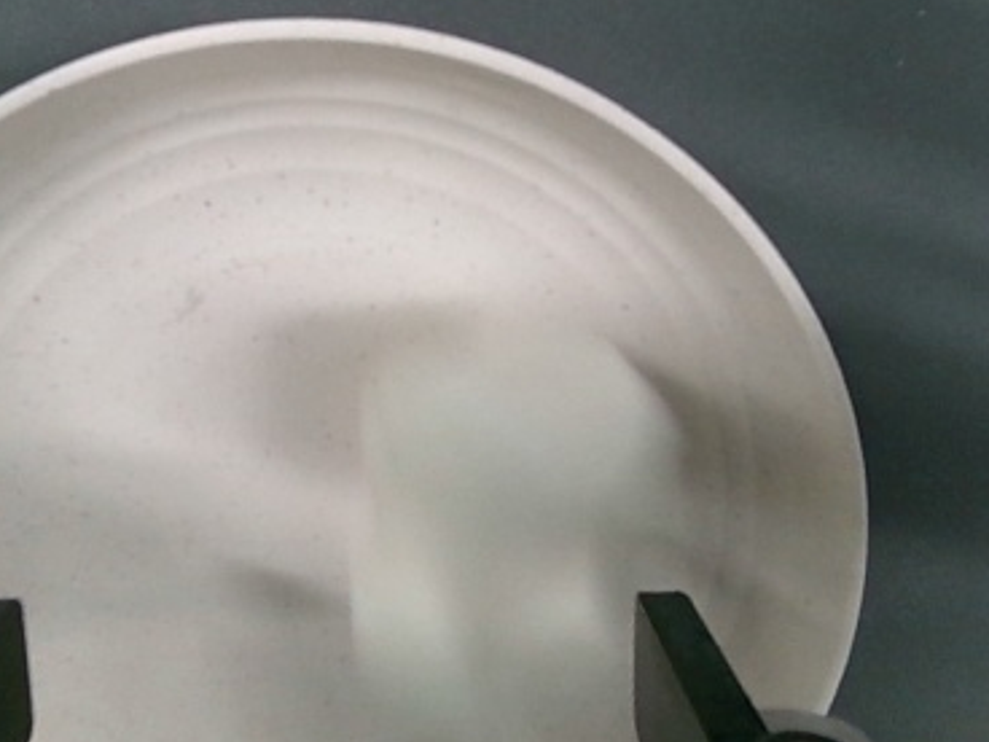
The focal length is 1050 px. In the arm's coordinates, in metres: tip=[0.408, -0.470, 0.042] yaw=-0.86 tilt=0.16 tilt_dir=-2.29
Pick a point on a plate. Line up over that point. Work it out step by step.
Plate: pixel (73, 366)
Spot straight below the gripper: (343, 528)
Error right in the image ≈ -0.049 m
Error up in the image ≈ 0.036 m
Image right, in the arm's axes = (cos(yaw), sin(yaw)) = (cos(-0.86), sin(-0.86)) = (0.652, -0.758)
Image up, in the arm's axes = (-sin(yaw), cos(yaw)) = (0.758, 0.652)
Move = error right × image right + error up × image up = -0.049 × (0.652, -0.758) + 0.036 × (0.758, 0.652) = (-0.005, 0.061) m
Goal = tip + move = (0.408, -0.470) + (-0.005, 0.061) = (0.403, -0.409) m
Length of the move = √((-0.005)² + 0.061²) = 0.061 m
Lined up already (within 0.02 m)? 0.061 ≥ 0.02, so no
